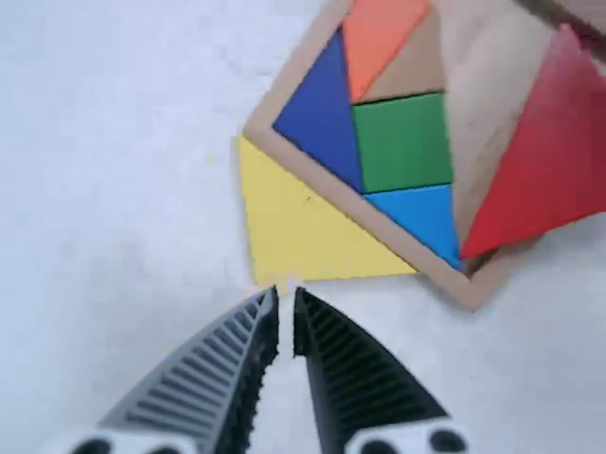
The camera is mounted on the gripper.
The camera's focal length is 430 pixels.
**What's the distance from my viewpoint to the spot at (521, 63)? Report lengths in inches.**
roughly 6.7 inches

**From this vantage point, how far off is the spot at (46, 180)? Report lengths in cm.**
roughly 22.6 centimetres

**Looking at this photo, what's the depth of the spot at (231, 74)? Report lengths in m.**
roughly 0.200 metres

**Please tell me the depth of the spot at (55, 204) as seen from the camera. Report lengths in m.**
roughly 0.225 metres

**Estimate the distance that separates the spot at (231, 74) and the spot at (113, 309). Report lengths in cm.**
roughly 13.2 centimetres

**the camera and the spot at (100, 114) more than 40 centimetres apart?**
no

